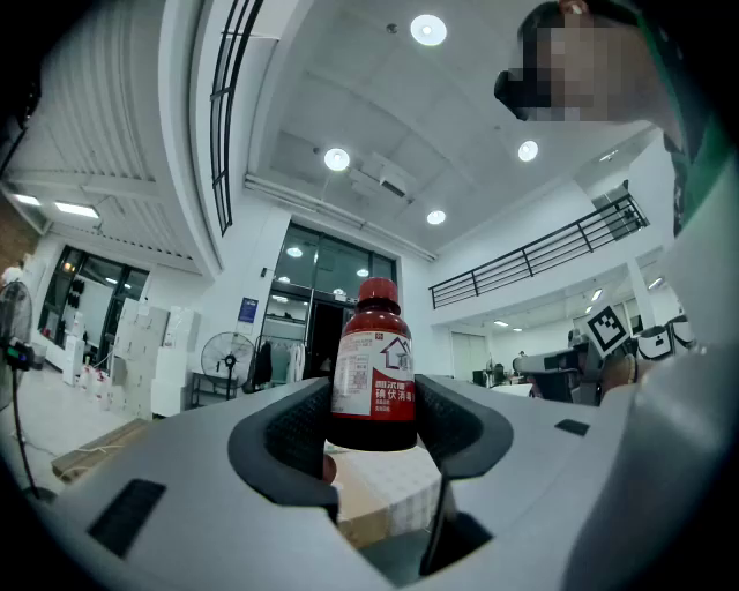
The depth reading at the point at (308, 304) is 4.0 metres.
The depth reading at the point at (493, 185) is 4.2 metres.
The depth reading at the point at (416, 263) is 6.2 metres.
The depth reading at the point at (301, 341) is 3.5 metres.
